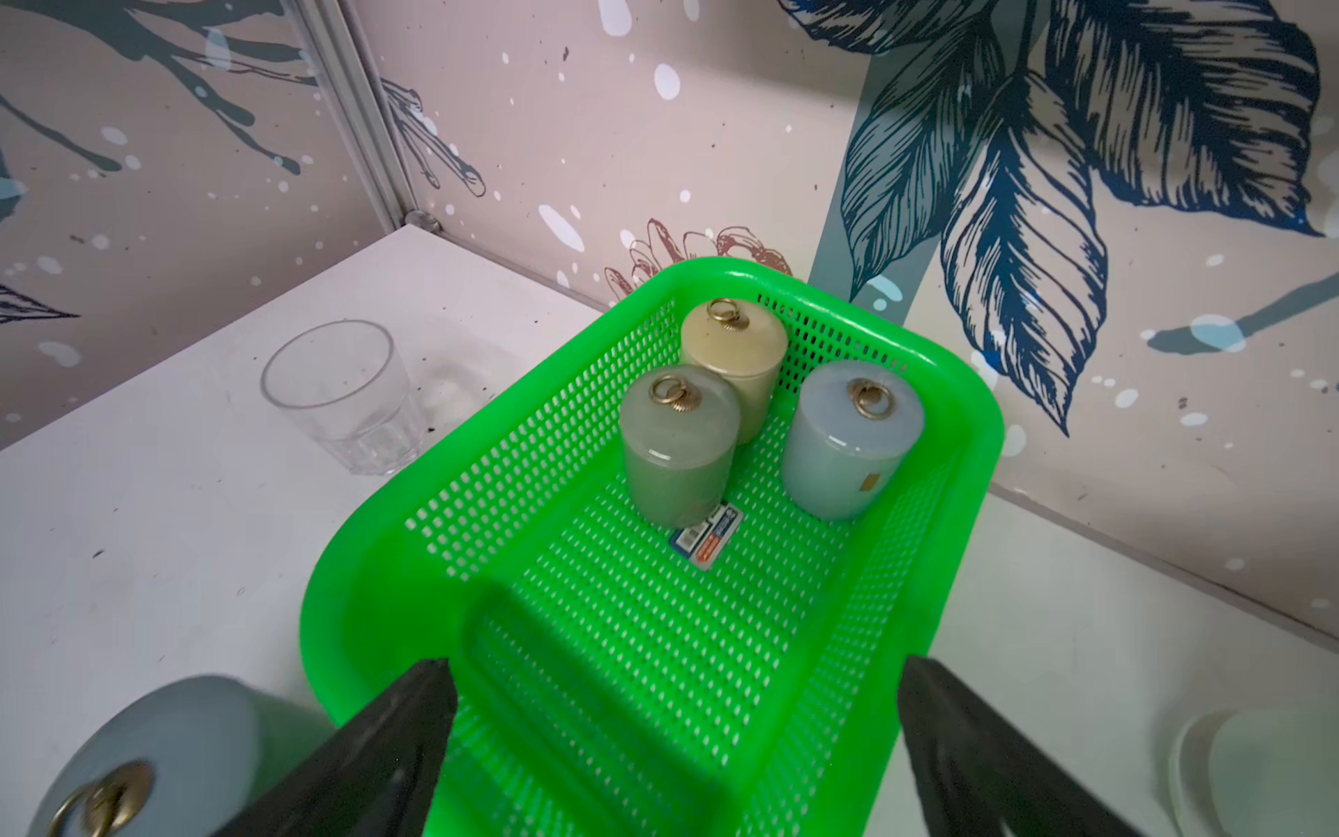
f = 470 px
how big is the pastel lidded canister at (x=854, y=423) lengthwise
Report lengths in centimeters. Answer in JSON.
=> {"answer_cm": 10.9}
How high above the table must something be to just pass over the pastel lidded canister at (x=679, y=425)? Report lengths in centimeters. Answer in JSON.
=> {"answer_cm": 10.3}
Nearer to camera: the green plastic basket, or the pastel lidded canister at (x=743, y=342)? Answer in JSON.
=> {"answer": "green plastic basket"}
